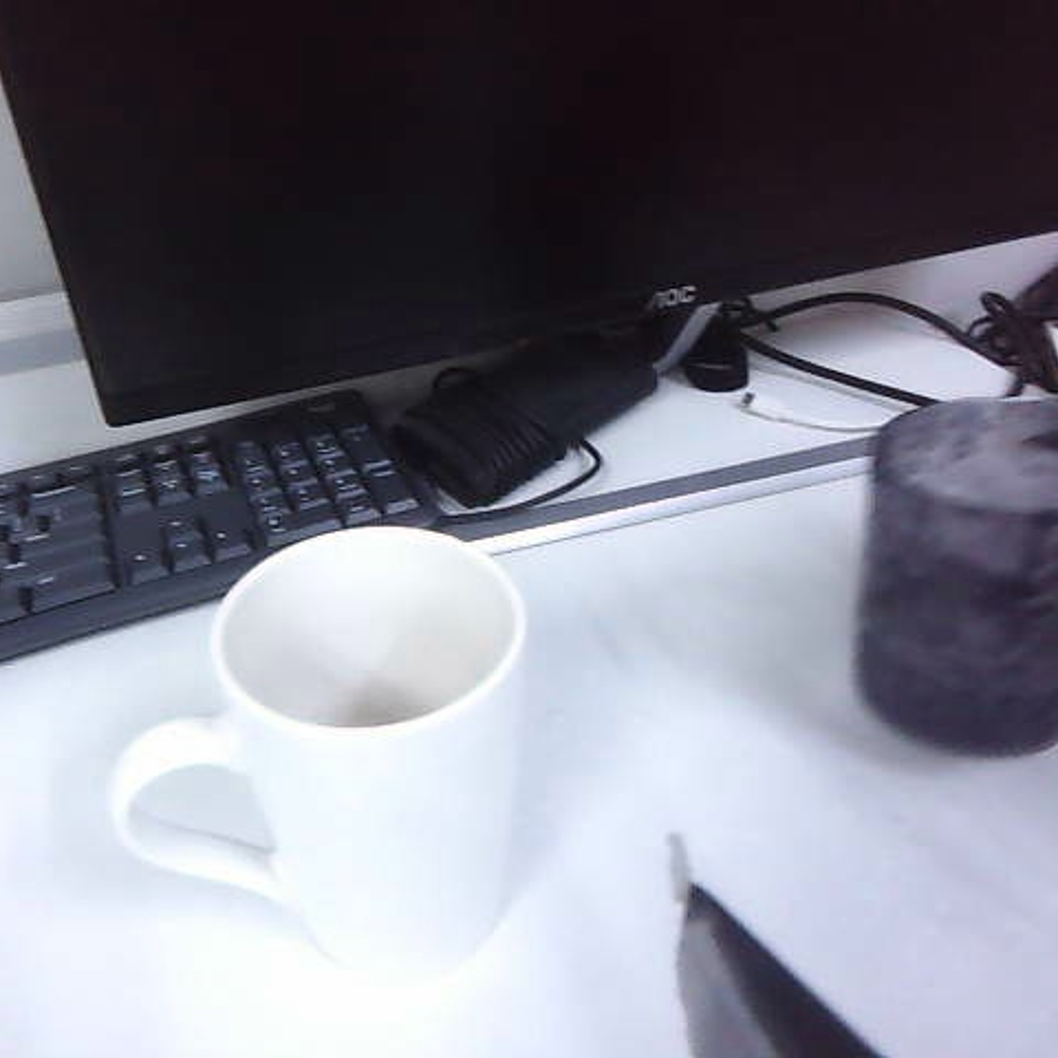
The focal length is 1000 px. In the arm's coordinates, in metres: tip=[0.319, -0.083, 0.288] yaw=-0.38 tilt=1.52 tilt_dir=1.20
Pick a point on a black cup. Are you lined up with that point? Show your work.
Black cup: pixel (970, 552)
Where the gripper would land if it went straight down: below the picture
Gap right in the picture ≈ 0.175 m
Gap up in the picture ≈ 0.196 m
Picture right, in the arm's axes = (cos(yaw), sin(yaw)) = (cos(-0.38), sin(-0.38)) = (0.929, -0.371)
Picture up, in the arm's axes = (-sin(yaw), cos(yaw)) = (0.371, 0.929)
Move = gap right × picture right + gap up × picture up = 0.175 × (0.929, -0.371) + 0.196 × (0.371, 0.929) = (0.235, 0.117) m
New position = tip + move = (0.319, -0.083) + (0.235, 0.117) = (0.554, 0.034) m
Distance to move = √(0.235² + 0.117²) = 0.263 m
Lined up (within 0.02 m)? 0.263 ≥ 0.02, so no
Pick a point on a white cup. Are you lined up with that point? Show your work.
White cup: pixel (366, 649)
Where the gripper would land if it went straight down: below the picture
Gap right in the picture ≈ -0.009 m
Gap up in the picture ≈ 0.187 m
Picture right, in the arm's axes = (cos(yaw), sin(yaw)) = (cos(-0.38), sin(-0.38)) = (0.929, -0.371)
Picture up, in the arm's axes = (-sin(yaw), cos(yaw)) = (0.371, 0.929)
Move = gap right × picture right + gap up × picture up = -0.009 × (0.929, -0.371) + 0.187 × (0.371, 0.929) = (0.061, 0.177) m
New position = tip + move = (0.319, -0.083) + (0.061, 0.177) = (0.380, 0.094) m
Distance to move = √(0.061² + 0.177²) = 0.187 m
Lined up (within 0.02 m)? 0.187 ≥ 0.02, so no
